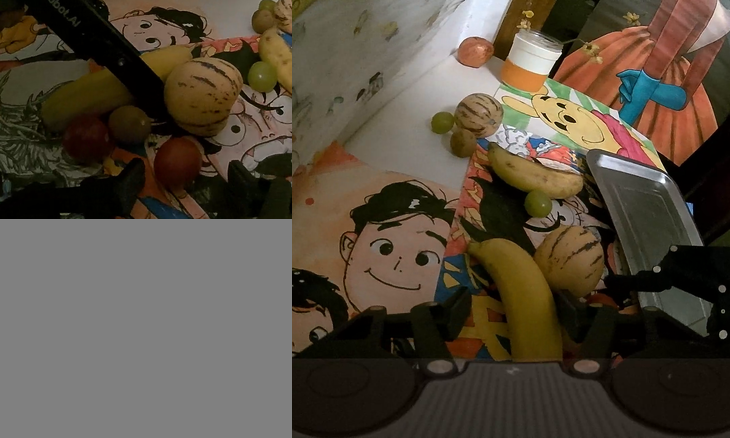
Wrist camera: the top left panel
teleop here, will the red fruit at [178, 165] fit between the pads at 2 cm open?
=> No
